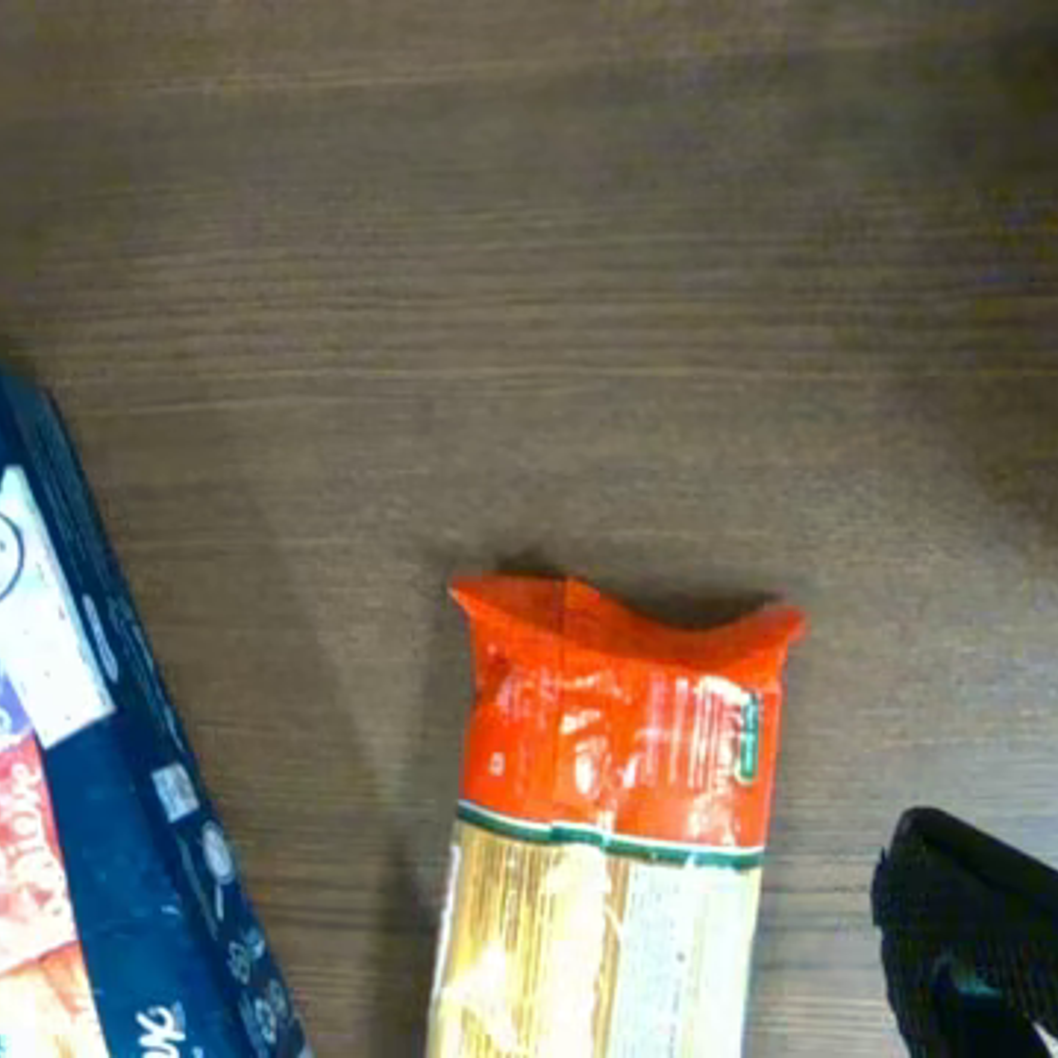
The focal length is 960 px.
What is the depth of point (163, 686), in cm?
29.7
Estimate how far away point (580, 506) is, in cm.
29.1
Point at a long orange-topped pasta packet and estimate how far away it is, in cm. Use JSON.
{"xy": [630, 706], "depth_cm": 24.9}
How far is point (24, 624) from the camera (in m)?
0.256
